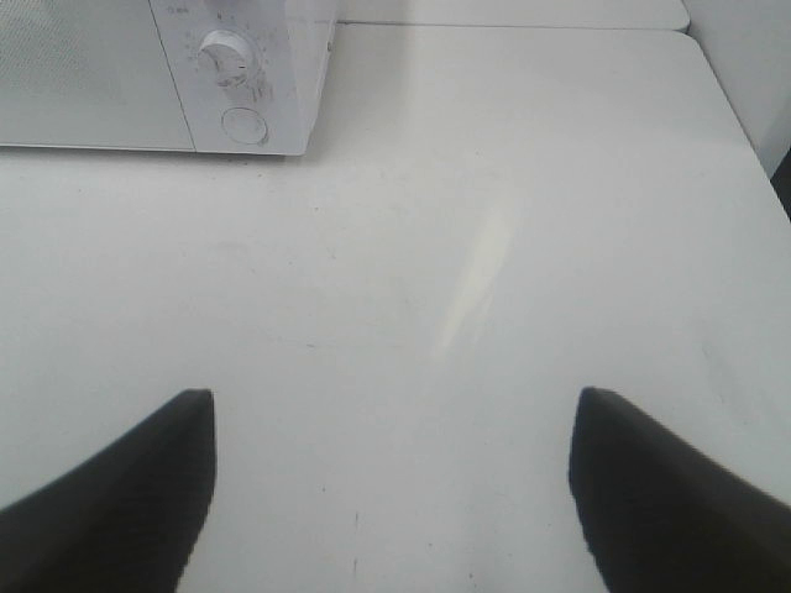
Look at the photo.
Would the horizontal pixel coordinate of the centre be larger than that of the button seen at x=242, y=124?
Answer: yes
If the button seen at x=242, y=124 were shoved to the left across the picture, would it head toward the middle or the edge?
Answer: the edge
